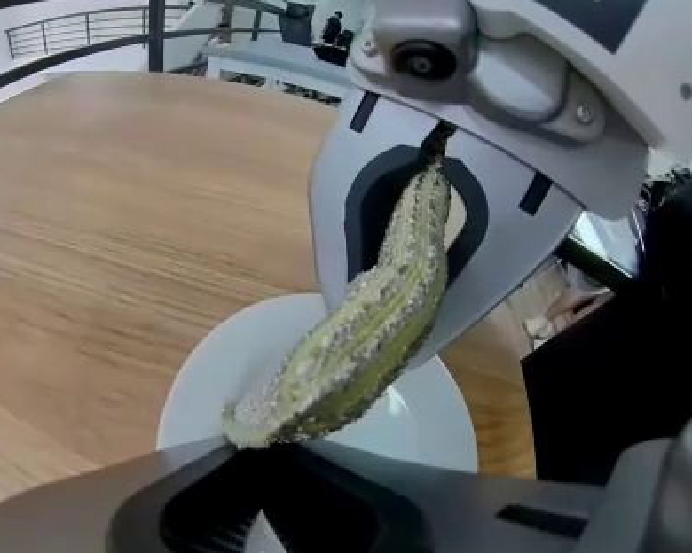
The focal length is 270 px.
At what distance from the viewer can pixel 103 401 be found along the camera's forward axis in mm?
88

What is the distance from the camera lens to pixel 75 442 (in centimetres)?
6.8

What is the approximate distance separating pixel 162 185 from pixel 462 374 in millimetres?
306

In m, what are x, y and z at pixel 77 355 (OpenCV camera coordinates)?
(-0.140, 0.041, 0.092)

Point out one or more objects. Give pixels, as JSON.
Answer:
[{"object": "table", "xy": [18, 266]}, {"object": "plate", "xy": [212, 399]}]

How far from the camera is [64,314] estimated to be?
0.099 m

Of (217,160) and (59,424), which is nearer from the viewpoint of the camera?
(59,424)

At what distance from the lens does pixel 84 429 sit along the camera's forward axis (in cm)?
7.4

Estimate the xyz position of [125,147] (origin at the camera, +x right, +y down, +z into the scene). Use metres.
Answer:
(-0.231, -0.154, 0.218)

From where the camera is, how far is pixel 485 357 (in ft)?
0.772

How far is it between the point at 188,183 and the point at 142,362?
176 mm

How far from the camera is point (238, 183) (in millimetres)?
239

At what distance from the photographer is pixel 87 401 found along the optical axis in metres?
0.083

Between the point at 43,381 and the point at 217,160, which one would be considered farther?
the point at 217,160

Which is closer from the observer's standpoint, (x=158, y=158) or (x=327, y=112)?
(x=158, y=158)

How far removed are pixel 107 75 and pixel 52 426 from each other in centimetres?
69.4

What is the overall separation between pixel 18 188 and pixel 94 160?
0.086m

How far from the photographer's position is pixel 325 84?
87.3 cm
